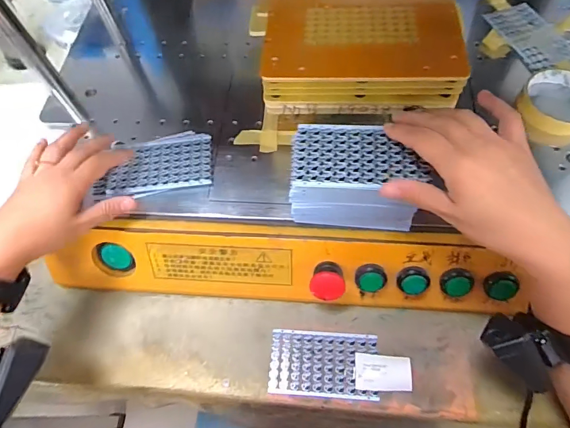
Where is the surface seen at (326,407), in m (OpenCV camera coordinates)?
(0.043, 0.198, 0.393)

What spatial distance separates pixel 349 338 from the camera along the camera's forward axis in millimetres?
419

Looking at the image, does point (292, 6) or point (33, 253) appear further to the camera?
point (292, 6)

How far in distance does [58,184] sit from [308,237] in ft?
0.802

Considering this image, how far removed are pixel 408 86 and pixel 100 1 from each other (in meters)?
0.473

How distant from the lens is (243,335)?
1.395 feet

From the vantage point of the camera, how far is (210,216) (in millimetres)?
409

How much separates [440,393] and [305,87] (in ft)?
1.115

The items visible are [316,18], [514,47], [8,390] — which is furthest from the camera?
[514,47]

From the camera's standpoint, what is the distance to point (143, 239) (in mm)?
404

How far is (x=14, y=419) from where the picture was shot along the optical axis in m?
0.679

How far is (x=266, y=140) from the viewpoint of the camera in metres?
0.444

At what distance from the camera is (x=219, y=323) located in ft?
1.427

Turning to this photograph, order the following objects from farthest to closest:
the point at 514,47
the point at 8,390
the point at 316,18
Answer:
the point at 514,47 > the point at 316,18 > the point at 8,390

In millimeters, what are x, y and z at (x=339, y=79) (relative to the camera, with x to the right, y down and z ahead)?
(54, -134, 380)

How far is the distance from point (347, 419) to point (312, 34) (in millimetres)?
398

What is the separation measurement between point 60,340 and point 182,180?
23.1 cm

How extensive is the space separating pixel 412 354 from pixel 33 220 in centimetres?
39.3

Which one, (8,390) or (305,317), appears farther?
(305,317)

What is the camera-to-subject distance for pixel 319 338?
0.422m

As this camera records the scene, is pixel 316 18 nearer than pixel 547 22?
Yes

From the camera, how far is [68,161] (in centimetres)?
37.9

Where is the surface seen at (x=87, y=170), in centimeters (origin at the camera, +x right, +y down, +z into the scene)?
(-19.3, -4.2, 37.2)
